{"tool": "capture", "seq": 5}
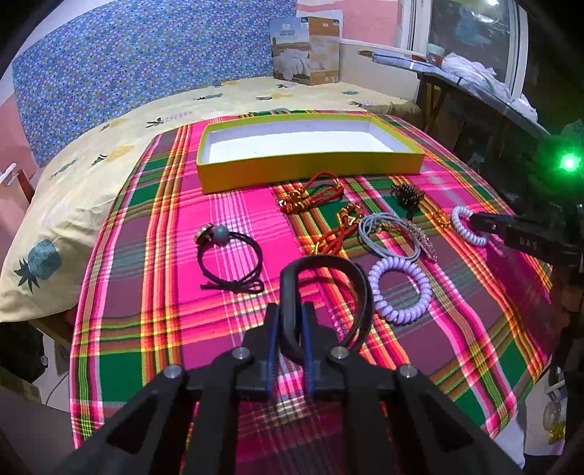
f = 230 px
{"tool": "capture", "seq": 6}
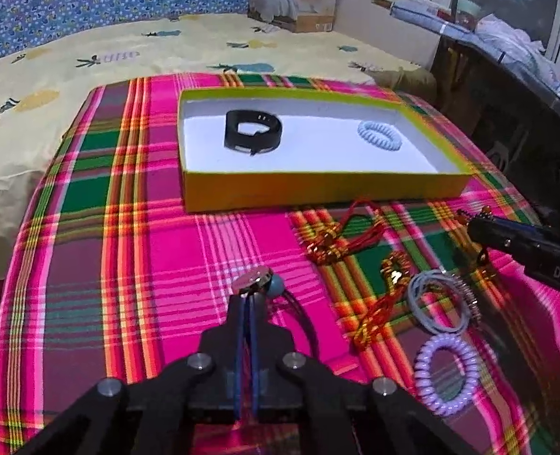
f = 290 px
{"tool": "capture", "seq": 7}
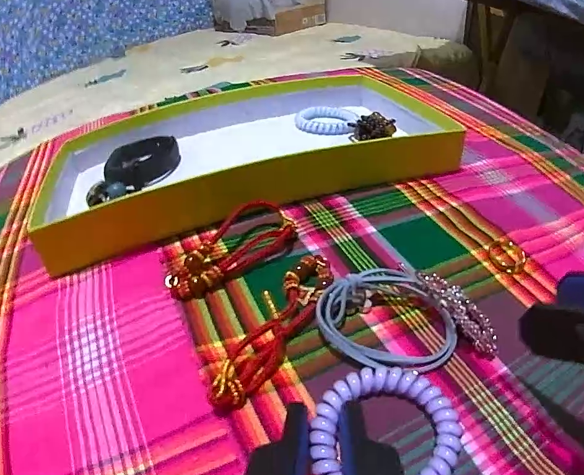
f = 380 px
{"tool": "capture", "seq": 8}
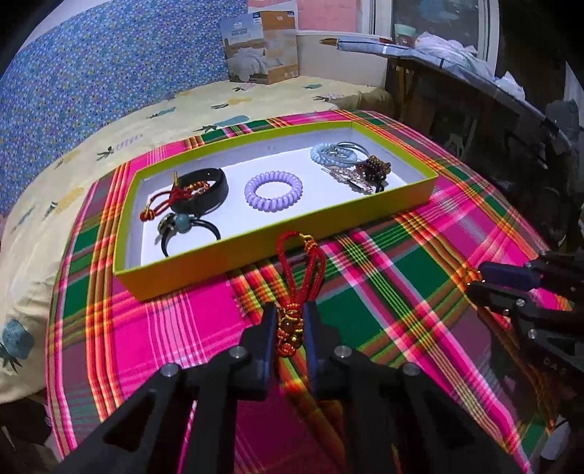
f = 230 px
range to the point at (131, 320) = 12.1 cm
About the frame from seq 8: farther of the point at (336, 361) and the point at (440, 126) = the point at (440, 126)
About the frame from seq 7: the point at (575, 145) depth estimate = 106.1 cm
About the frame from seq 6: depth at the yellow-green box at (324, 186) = 20.3 cm
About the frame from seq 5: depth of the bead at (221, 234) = 16.6 cm
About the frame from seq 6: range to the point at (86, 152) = 21.4 cm
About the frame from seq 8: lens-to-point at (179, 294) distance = 13.6 cm
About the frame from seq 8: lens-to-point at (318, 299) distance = 13.4 cm
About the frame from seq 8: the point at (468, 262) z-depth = 14.8 cm
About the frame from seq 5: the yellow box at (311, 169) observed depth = 22.0 cm
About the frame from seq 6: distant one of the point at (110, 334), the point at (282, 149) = the point at (282, 149)
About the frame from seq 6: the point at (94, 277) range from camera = 14.1 cm
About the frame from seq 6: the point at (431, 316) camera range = 16.9 cm
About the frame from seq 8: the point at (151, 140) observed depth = 54.8 cm
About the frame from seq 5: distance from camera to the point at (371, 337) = 12.4 cm
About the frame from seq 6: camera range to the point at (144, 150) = 22.8 cm
